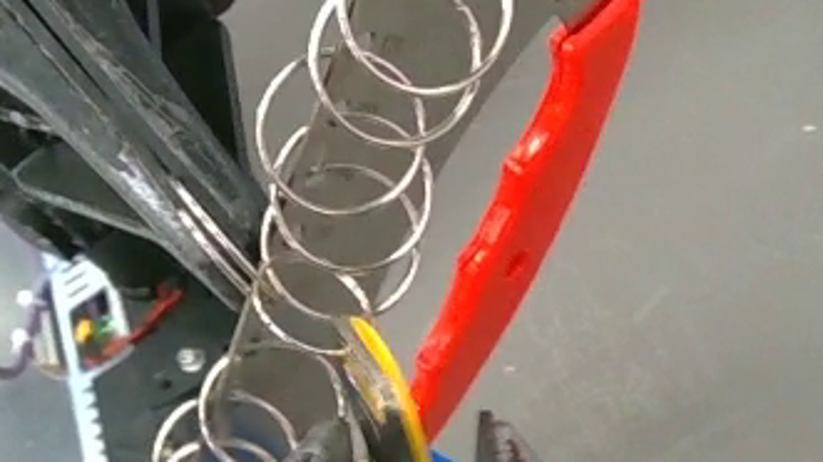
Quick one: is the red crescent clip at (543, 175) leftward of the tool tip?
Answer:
No
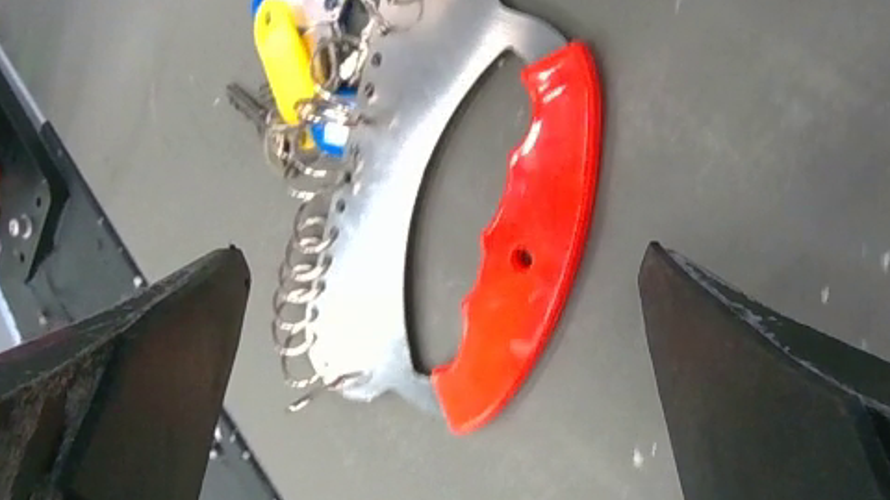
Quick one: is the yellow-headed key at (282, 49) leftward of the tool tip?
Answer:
Yes
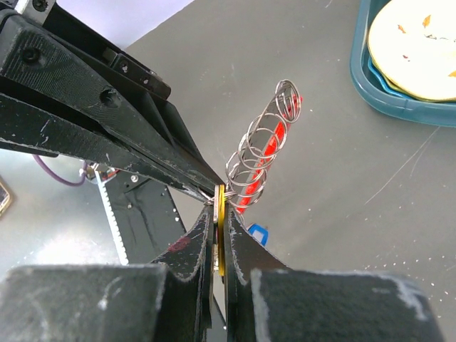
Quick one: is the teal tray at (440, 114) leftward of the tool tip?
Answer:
No
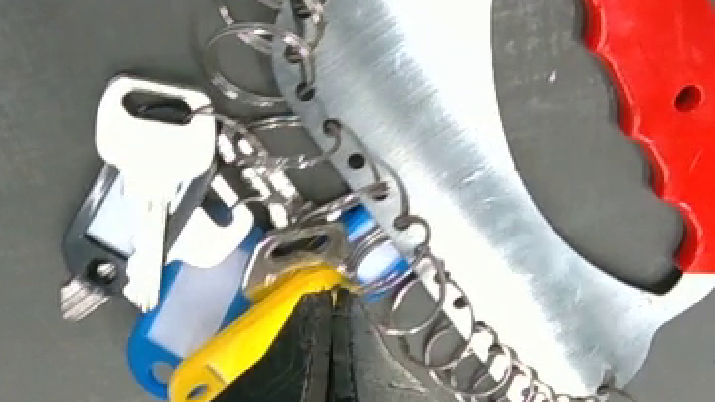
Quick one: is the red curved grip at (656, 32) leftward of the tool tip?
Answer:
No
